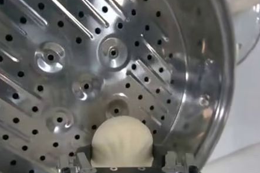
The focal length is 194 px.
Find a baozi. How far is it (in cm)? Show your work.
Position in the image: (121, 140)
Edges: (92, 142), (153, 141)
Size in the image = √((153 - 92)² + (142 - 141)²) = 61 px
Actual size ≈ 7.1 cm
Depth = focal length × actual size / size in the image = 194 × 7.1 / 61 = 22.6 cm
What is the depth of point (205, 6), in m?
0.192
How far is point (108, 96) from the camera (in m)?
0.244
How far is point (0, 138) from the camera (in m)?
0.216
